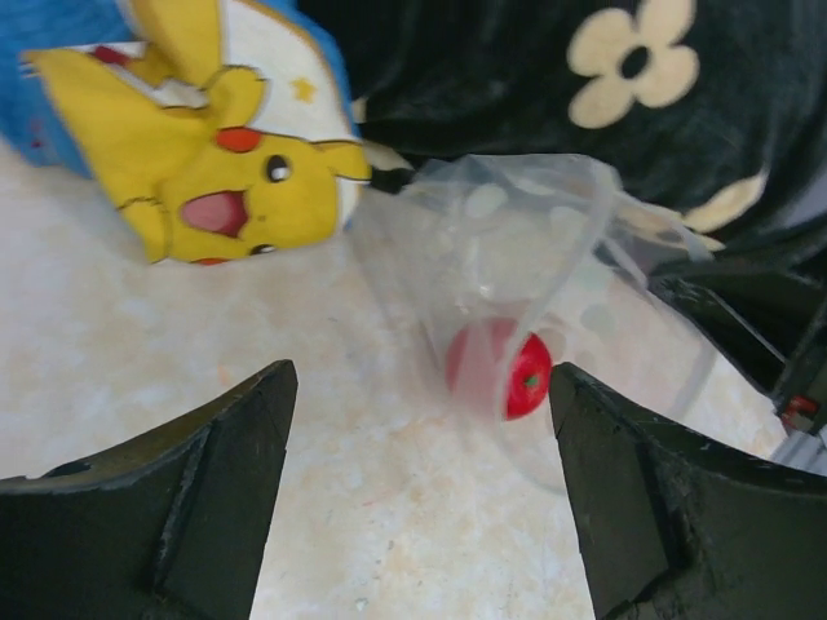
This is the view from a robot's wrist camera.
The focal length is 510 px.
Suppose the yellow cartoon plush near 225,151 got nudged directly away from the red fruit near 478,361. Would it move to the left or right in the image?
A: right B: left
B
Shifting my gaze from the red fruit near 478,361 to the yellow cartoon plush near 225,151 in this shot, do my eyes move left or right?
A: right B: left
B
